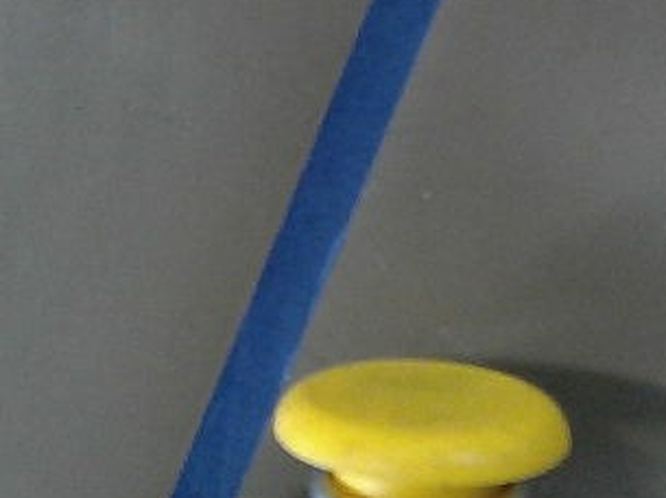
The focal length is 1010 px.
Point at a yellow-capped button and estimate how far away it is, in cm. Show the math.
Location: (418, 440)
Edges: (278, 441), (568, 441)
Span in pixels = 568 - 278 = 290 px
Physical span: about 4.1 cm
Distance from the camera = focal length * physical span / span in pixels = 1010 * 4.1 / 290 = 14.3 cm
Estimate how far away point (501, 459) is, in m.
0.135
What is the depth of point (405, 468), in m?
0.133
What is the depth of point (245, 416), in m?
0.169
